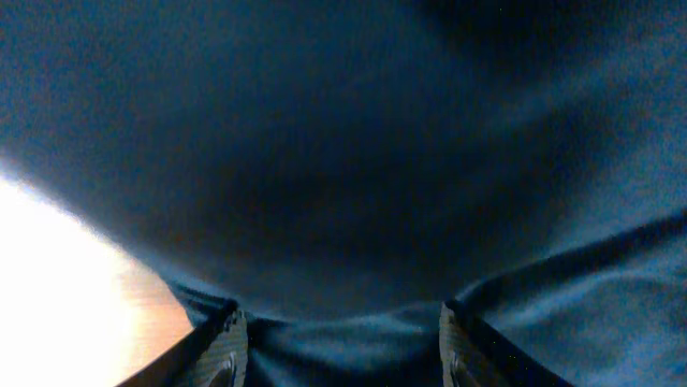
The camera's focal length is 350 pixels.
Give me the direct distance from point (93, 55) to point (34, 319). Answer in cm. No need to be exact. Number only.
7
Length of the straight line joining point (659, 41) and point (587, 224)? Answer in cm. No need to be exact. Number only.
5
I'd like the distance from the camera to point (587, 224). Answer in cm. No need to be exact. Number only.
11
Find the distance between point (659, 41) and the camera. Answer in cm. No need to be exact. Number only.
8
Has point (75, 226) got more than 13 cm of space between it and the camera?
no
Looking at this photo, what's the depth of point (93, 55)? Answer in cm. No need to be exact. Number only.
7
From where this photo was taken, how far away is point (27, 192)? Answer in cm. No need to be exact. Number only.
8
How far is point (434, 272) to point (27, 192)? Answer in cm. No need to be exact. Number only.
11
